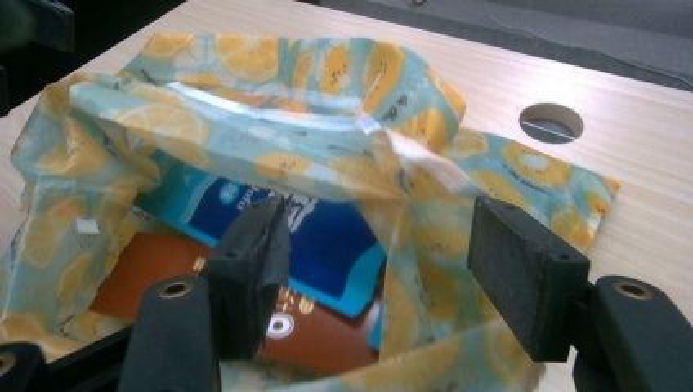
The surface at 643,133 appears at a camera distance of 283 mm.
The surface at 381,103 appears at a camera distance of 206 mm.
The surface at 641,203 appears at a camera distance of 247 mm.
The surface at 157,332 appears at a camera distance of 54 mm.
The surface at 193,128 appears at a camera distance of 179 mm.
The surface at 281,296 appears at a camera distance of 191 mm.
